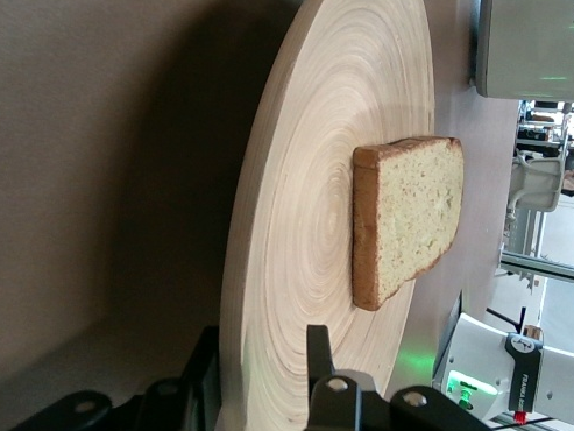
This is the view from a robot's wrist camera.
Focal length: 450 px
| jaw alignment to the bread (inches; count left and down as positive) | [-3.3, -2.0] |
| remaining gripper advance to the bread (inches) | 5.4 |
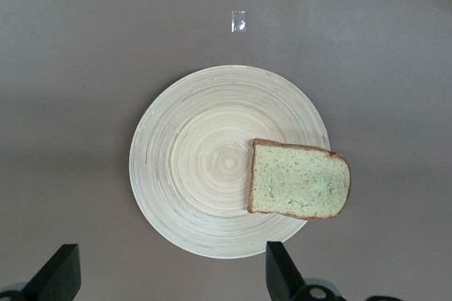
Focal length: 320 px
| jaw alignment to the plate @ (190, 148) (inches; count left and down as positive) | [-0.2, -0.2] |
| remaining gripper advance to the bread (inches) | 11.7 |
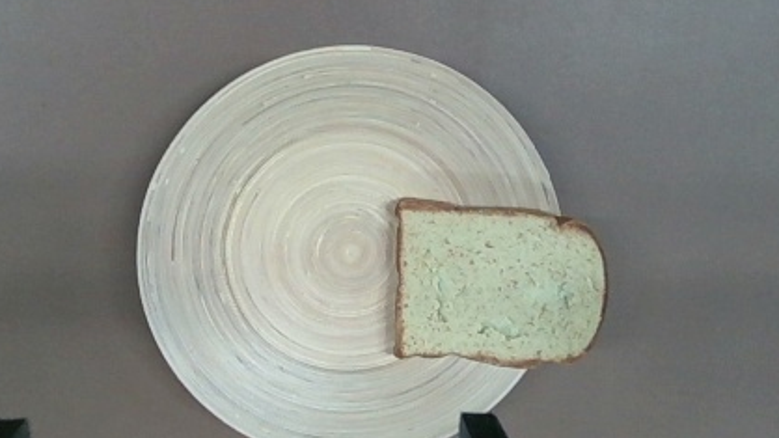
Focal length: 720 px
| remaining gripper advance to the plate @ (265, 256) (inches) | 14.3 |
